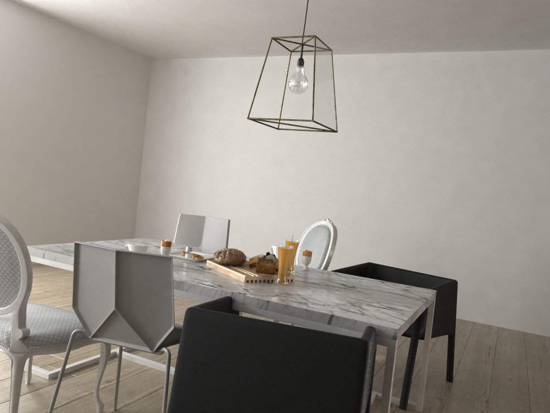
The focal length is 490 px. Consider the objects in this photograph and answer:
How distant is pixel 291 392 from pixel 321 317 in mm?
336

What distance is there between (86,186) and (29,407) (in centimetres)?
360

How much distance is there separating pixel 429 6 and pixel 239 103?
8.05 ft

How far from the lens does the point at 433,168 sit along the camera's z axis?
4.50 meters

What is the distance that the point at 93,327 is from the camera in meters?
1.67

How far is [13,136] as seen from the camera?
4442 millimetres

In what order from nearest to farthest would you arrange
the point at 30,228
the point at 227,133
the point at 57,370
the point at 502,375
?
the point at 57,370
the point at 502,375
the point at 30,228
the point at 227,133

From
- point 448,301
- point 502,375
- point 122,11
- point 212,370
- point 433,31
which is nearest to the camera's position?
point 212,370

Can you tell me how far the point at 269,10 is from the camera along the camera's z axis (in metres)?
3.87

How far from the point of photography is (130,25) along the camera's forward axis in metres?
4.65

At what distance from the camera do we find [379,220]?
471cm

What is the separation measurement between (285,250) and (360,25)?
265 cm

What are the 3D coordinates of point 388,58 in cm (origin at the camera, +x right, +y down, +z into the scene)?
(108, -141, 469)

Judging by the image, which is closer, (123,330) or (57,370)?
(123,330)

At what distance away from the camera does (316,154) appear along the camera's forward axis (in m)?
5.00

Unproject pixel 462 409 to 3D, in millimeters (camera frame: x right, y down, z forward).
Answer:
(924, 998, 2428)

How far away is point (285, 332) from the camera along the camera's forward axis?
143cm

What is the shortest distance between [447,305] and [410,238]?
2017 mm

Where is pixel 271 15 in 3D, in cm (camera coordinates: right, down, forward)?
(-3, -155, 398)

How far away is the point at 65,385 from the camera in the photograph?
7.28ft

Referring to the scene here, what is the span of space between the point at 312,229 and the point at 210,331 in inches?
66.1

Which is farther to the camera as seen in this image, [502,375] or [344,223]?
[344,223]

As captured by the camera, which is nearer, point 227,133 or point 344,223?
point 344,223
